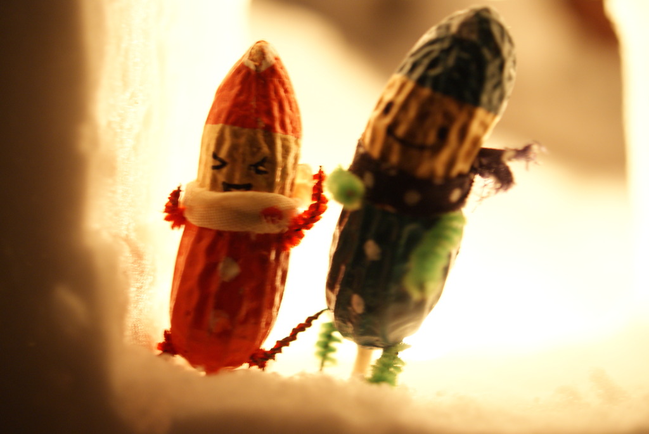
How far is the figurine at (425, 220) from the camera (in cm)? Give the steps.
Edge pixels: (515, 46), (334, 325)
True span ≈ 5.0 cm
Apparent span = √((515 - 334)² + (325 - 46)²) = 333 px
Focal length ≈ 810 px
Depth = focal length × true span / apparent span = 810 × 5.0 / 333 = 12.2 cm
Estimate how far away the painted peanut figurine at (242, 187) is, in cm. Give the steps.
Edge pixels: (255, 42), (236, 368)
True span ≈ 5.0 cm
Apparent span = √((255 - 236)² + (368 - 42)²) = 327 px
Depth = focal length × true span / apparent span = 810 × 5.0 / 327 = 12.4 cm
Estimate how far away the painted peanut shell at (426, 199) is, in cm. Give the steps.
Edge pixels: (512, 38), (335, 327)
True span ≈ 5.1 cm
Apparent span = √((512 - 335)² + (327 - 38)²) = 339 px
Depth = focal length × true span / apparent span = 810 × 5.1 / 339 = 12.2 cm
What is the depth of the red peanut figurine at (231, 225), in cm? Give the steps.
Edge pixels: (255, 42), (240, 366)
True span ≈ 5.0 cm
Apparent span = √((255 - 240)² + (366 - 42)²) = 324 px
Depth = focal length × true span / apparent span = 810 × 5.0 / 324 = 12.5 cm
